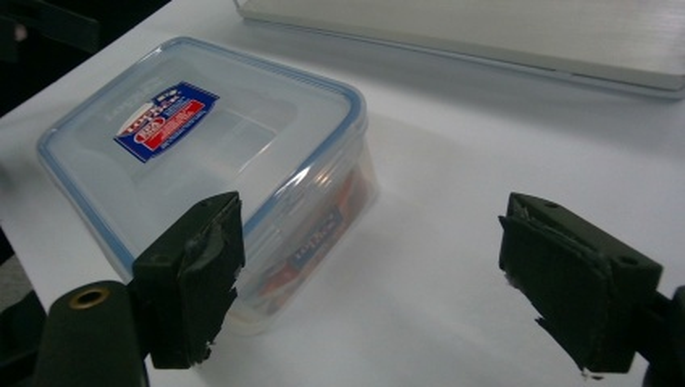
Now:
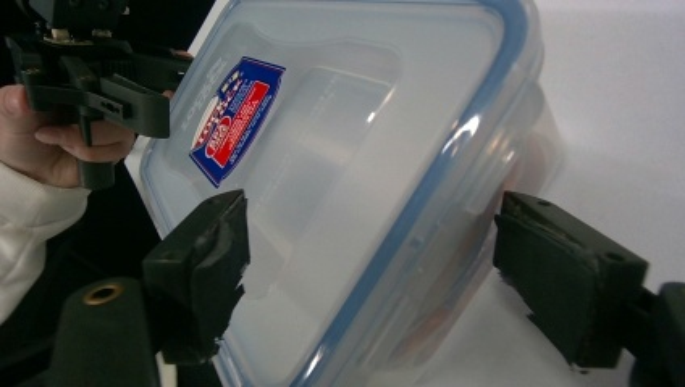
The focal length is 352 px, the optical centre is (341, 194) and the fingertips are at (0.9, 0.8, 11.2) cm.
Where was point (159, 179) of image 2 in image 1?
[65, 155]
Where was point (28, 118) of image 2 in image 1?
out of view
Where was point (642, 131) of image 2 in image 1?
[417, 187]
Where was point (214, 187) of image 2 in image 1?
[141, 163]
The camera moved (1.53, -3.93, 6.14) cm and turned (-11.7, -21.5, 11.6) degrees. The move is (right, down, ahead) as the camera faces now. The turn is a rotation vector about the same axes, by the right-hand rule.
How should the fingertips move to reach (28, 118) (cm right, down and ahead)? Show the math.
In image 1: out of view, so can't triangulate
Depth by eye ≈ 22.0 cm
Right of the camera ≈ -19.8 cm
Down from the camera ≈ -4.8 cm
From the fingertips = (right, down, depth) - fingertips = (-19.8, -4.8, 22.0) - (0.9, 0.8, 11.2) = (-20.7, -5.6, 10.8) cm
Is that point where the fingertips would close? no
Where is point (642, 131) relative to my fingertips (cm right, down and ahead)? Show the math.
In image 1: (417, 187)
Lens distortion: small
Corrected for the turn = (417, 187) rotated by (11.7, 21.5, -11.6) degrees = (569, 72)
Parallax in x = 569 - 642 = -73 px
Pixels from centre = 569 - 341 = 228 px
Depth = (focal length · move right - pixels from centre · move ahead) / parallax = (352 · 1.53 - 228 · 6.14) / (-73) = (538.56 - 1399.92) / (-73) = -861.36 / (-73) = 11.8 cm
Right of the camera = (x - centre x) · depth / focal length = (642 - 341) · 11.8 / 352 = 10.1 cm
Down from the camera = (y - centre y) · depth / focal length = (131 - 194) · 11.8 / 352 = -2.1 cm
From the fingertips = (right, down, depth) - fingertips = (10.1, -2.1, 11.8) - (0.9, 0.8, 11.2) = (9.2, -2.9, 0.6) cm
Is that point where the fingertips would close? no
